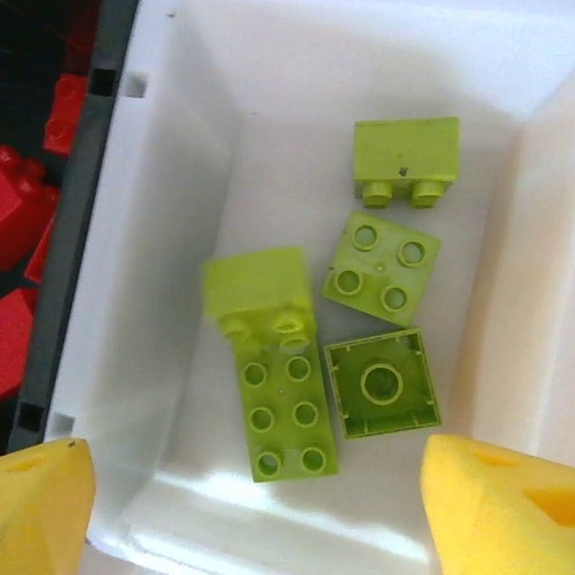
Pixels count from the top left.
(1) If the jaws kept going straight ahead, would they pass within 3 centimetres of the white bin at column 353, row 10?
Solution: nope
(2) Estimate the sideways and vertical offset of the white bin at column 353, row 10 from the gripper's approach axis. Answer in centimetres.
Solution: right: 2.4 centimetres, then up: 7.9 centimetres
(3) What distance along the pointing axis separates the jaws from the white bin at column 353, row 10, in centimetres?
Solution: 6.6 centimetres
